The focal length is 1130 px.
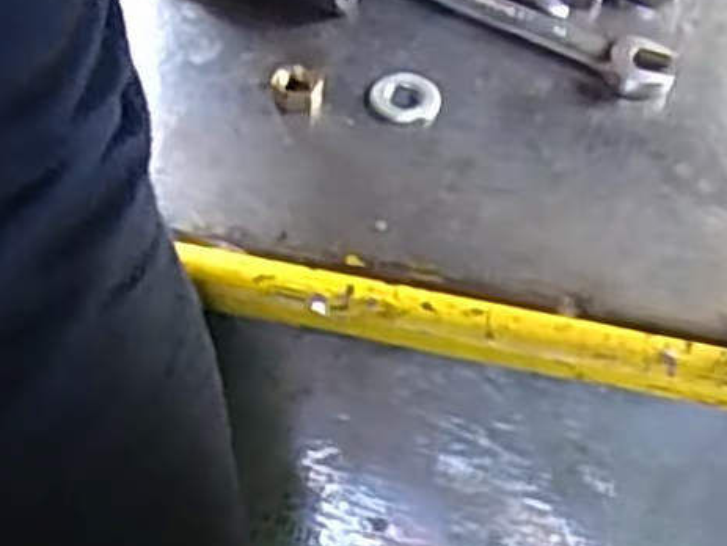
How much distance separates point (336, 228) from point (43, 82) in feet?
0.39

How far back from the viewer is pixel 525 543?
12.89 inches

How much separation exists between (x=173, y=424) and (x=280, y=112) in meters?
0.12

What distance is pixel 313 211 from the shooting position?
322mm

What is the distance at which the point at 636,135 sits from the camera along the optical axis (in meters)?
0.35

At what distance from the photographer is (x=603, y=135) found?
0.35m

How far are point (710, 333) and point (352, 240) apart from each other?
0.333 ft

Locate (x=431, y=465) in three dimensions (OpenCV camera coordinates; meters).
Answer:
(0.020, 0.055, 0.325)

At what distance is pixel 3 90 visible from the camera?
208 millimetres

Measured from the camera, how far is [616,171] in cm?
34.0

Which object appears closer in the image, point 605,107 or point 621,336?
point 621,336

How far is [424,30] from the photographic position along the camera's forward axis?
1.209 ft

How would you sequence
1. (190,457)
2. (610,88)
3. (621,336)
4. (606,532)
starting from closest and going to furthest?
1. (190,457)
2. (621,336)
3. (606,532)
4. (610,88)

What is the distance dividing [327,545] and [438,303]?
3.28 inches

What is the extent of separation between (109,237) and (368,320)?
80 millimetres

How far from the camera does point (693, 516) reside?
1.053 feet

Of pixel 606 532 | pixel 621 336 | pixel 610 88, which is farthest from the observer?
pixel 610 88

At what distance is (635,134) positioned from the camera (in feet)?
1.15

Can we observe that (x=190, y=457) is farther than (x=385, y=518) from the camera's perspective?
No

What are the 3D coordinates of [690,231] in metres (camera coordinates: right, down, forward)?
(0.096, -0.012, 0.329)

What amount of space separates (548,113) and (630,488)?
117 mm

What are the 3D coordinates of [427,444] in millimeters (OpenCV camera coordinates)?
(19, 49, 325)

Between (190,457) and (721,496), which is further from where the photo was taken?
(721,496)
